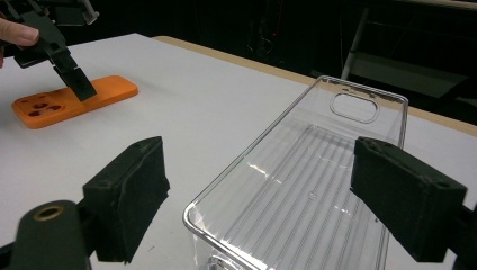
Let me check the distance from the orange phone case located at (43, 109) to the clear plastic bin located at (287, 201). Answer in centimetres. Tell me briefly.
That's roughly 32.6 centimetres.
